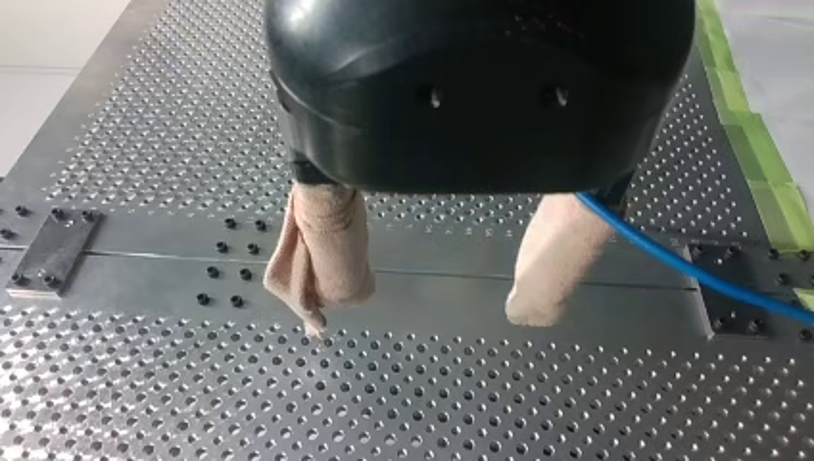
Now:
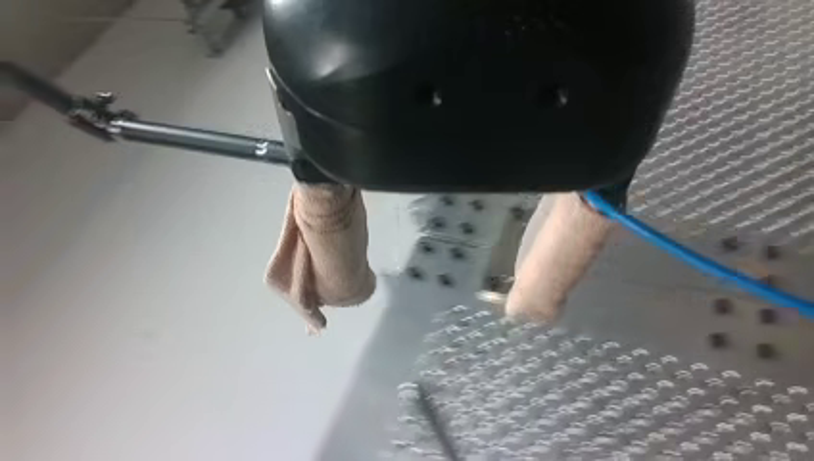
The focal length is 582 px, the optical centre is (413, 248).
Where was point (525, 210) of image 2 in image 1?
[66, 212]
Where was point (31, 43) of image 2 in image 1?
out of view
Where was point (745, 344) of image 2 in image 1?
[227, 297]
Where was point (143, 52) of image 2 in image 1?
out of view
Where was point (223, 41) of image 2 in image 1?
out of view
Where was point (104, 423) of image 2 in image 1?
out of view
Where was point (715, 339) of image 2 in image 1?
[205, 296]
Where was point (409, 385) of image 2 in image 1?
out of view
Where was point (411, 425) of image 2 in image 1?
out of view
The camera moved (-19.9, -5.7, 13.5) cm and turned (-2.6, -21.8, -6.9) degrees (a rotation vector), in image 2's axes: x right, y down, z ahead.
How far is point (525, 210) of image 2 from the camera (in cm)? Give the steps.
Match in image 1: (66, 212)
Lens distortion: small
Corrected for the turn = (66, 212) rotated by (2.6, 21.8, 6.9) degrees = (327, 168)
Parallax in x = 327 − 525 = -198 px
Pixels from centre = 327 − 413 = -86 px
Depth = (focal length × move right − pixels from centre × move ahead) ÷ parallax = (582 × (-19.9) − (-86) × 13.5) ÷ (-198) = (-11581.8 − (-1161)) ÷ (-198) = -10420.8 ÷ (-198) = 52.6 cm
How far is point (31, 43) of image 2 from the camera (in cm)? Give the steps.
Match in image 1: out of view, so can't triangulate
Estimated depth ≈ 220.4 cm
